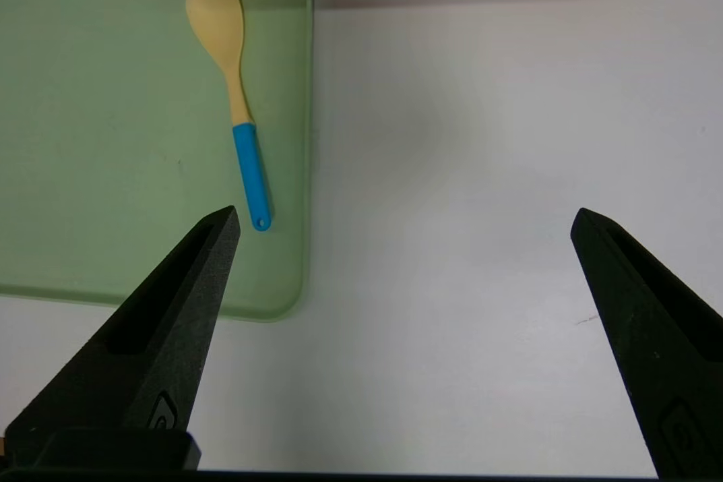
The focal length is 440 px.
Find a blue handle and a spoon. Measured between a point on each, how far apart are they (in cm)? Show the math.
Blue handle: at (244, 130), depth ~ 30.8 cm
Spoon: at (223, 42), depth ~ 31.3 cm
Difference across the image ~ 6.7 cm
Depth difference = 31.3 - 30.8 = 0.5 cm
Straight-line distance = sqrt(difference across the image**2 + depth difference**2) = sqrt(6.7**2 + 0.5**2) = 6.7 cm
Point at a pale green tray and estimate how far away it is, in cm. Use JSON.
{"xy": [85, 159], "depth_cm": 35.3}
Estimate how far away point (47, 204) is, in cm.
36.4
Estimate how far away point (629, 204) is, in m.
0.280
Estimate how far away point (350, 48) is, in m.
0.305
